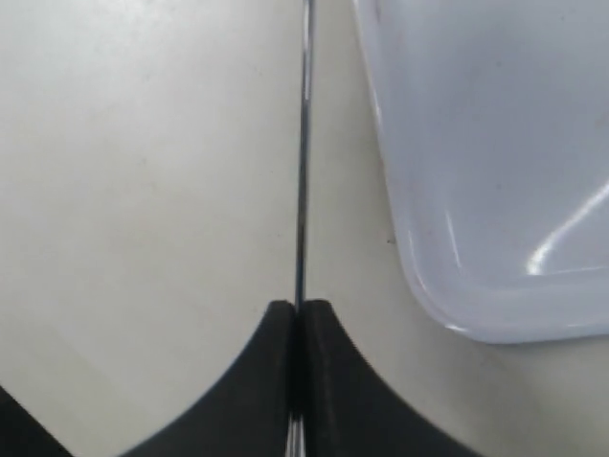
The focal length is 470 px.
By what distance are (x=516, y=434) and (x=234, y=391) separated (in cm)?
13.8

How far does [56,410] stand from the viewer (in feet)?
0.754

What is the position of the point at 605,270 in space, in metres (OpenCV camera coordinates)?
(0.101, 0.014, 0.161)

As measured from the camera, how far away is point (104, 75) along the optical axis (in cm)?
21.4

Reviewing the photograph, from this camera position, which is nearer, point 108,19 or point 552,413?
point 552,413

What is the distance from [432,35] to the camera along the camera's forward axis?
0.565ft

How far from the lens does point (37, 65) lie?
22.4 cm

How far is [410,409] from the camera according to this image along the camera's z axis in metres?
0.074

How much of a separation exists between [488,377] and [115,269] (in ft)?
0.534

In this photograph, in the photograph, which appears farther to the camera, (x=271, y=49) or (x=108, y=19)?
(x=108, y=19)

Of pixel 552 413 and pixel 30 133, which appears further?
pixel 30 133

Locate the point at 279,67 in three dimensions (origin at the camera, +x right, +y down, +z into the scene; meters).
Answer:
(-0.010, -0.066, 0.190)

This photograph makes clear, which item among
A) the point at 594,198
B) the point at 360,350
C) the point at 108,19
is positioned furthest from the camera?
the point at 108,19

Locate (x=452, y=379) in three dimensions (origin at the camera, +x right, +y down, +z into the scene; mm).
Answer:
(55, 56, 178)

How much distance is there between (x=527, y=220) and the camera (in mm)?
166

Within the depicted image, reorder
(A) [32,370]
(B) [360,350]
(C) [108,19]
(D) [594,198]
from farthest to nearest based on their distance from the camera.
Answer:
(A) [32,370] → (C) [108,19] → (B) [360,350] → (D) [594,198]

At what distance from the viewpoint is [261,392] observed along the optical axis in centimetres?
7.7

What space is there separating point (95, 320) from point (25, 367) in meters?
0.048

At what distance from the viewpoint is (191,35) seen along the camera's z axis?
20.1 centimetres

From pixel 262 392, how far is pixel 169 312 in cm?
14.4

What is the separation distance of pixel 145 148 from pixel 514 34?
0.508 feet

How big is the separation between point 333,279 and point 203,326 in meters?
0.062

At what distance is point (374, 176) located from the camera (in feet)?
0.596
